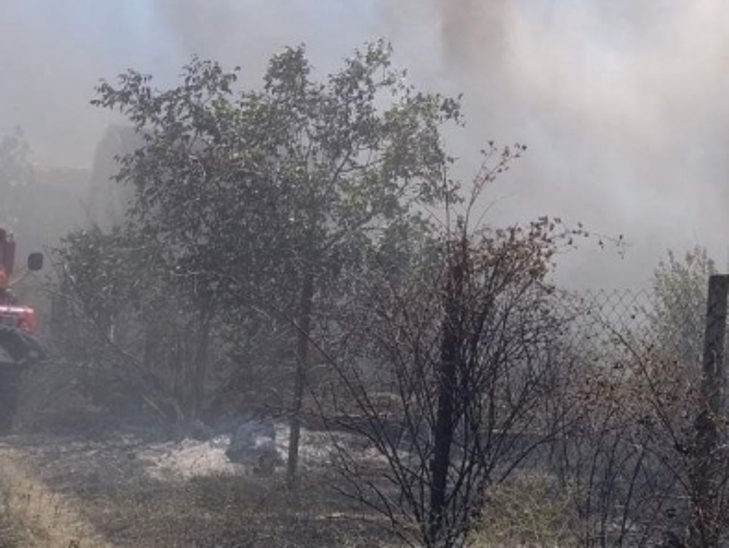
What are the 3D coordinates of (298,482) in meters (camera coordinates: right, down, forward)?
(-0.56, 1.84, 10.76)

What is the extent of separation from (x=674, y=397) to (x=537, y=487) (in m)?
1.57

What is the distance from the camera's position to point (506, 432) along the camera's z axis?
6630 millimetres

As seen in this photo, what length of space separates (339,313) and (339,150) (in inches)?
213

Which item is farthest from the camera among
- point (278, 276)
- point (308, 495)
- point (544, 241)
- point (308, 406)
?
point (278, 276)

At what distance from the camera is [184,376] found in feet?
56.5

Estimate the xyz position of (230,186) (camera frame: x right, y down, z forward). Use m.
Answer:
(-1.78, -1.19, 16.29)

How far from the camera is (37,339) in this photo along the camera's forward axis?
653 inches

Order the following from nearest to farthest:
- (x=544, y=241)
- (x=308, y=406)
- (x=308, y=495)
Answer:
(x=544, y=241) → (x=308, y=495) → (x=308, y=406)

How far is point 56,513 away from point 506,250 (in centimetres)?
502

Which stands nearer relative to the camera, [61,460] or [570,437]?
[570,437]

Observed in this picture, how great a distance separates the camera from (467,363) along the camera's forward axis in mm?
6654

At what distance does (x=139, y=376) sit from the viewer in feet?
57.4

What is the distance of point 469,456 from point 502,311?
87cm

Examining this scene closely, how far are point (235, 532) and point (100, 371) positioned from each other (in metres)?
9.50

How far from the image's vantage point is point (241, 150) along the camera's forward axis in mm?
16289

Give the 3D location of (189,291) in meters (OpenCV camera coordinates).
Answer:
(-2.33, 0.23, 16.47)

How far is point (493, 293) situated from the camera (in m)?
6.44

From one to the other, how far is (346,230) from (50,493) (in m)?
6.17

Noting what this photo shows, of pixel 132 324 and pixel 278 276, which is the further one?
pixel 132 324

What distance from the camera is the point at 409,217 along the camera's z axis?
1639 centimetres

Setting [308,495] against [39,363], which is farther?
[39,363]

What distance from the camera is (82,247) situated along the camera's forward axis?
18272mm
